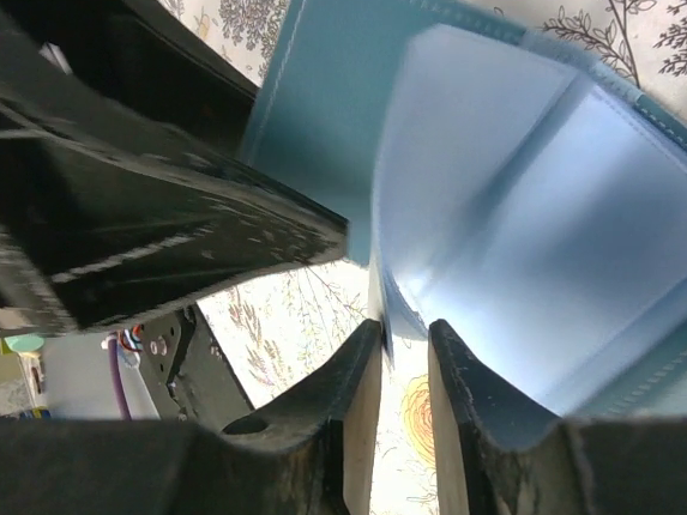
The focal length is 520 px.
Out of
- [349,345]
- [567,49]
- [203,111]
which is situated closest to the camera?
[349,345]

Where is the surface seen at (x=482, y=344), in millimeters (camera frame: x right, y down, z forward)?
(46, 29, 168)

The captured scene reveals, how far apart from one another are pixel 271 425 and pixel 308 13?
10.1cm

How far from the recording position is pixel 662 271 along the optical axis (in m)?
0.126

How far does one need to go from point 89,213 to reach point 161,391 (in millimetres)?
302

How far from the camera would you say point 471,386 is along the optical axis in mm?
89

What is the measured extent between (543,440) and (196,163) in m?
0.115

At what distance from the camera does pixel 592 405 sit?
145 millimetres

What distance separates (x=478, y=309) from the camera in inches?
6.49

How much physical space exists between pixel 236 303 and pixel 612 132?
23.3 centimetres

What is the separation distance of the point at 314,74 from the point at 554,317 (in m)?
0.098

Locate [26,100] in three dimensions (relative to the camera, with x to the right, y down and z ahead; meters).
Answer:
(-0.060, -0.030, 0.106)

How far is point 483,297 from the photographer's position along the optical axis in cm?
16.3

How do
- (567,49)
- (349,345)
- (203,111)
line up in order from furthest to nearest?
(203,111), (567,49), (349,345)

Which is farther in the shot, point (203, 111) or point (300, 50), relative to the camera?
point (203, 111)

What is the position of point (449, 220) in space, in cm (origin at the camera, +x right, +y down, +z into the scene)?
(3.3, -1.1, 15.9)

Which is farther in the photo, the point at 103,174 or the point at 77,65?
the point at 77,65

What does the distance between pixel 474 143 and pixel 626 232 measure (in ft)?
0.158

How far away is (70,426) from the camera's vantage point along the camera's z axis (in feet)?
0.118

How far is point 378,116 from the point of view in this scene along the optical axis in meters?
0.141

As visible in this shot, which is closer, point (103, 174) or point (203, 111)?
point (103, 174)

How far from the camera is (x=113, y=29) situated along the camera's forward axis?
0.154m

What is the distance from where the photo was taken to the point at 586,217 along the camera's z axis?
13.8cm
